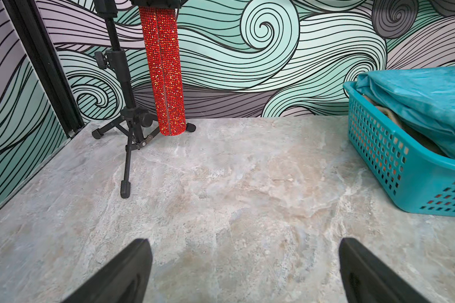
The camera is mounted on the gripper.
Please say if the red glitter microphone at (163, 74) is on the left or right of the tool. Easy: left.
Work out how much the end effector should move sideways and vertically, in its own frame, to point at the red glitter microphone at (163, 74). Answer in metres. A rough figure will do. Shift 0.11m to the left and 0.04m up.
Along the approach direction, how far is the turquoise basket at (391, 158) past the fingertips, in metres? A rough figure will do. About 0.17m.
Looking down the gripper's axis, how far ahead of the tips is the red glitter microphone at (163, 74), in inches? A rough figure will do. Approximately 8in.
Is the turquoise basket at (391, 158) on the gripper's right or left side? Easy: right.
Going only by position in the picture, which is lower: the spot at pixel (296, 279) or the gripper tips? In the picture, the spot at pixel (296, 279) appears lower than the gripper tips.
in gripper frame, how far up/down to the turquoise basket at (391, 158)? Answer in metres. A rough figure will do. It's 0.06m down in the gripper's frame.
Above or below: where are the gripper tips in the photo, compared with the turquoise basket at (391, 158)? The gripper tips appear below the turquoise basket at (391, 158) in the photo.
